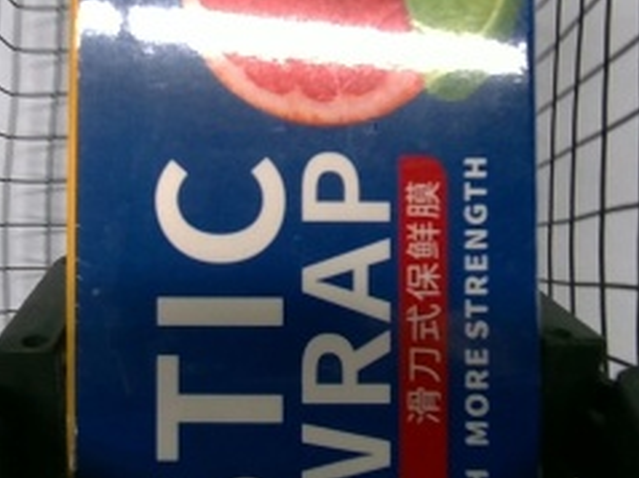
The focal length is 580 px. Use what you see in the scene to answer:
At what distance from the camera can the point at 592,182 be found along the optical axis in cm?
15.4

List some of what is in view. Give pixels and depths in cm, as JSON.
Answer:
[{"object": "plastic wrap box", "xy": [303, 324], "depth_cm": 5.7}]

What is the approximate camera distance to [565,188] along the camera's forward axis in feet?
0.506

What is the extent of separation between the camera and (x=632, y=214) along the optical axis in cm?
15.3

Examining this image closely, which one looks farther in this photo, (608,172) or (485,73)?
(608,172)

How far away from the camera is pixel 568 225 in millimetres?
154

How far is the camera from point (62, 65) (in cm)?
16.8

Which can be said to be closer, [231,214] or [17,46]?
[231,214]

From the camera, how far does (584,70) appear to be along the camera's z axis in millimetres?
155

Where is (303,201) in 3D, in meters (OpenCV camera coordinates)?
(-0.002, -0.004, 0.057)

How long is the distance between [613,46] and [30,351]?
150mm

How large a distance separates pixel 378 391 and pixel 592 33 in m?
0.131

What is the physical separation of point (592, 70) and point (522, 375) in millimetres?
117

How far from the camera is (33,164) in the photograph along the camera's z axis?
0.553 feet

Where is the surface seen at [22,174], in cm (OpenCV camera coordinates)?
(-9.2, -2.0, 16.9)

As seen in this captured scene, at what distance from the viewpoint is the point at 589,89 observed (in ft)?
0.506

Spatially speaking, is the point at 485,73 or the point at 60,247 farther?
the point at 60,247

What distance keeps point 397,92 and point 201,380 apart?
0.034m
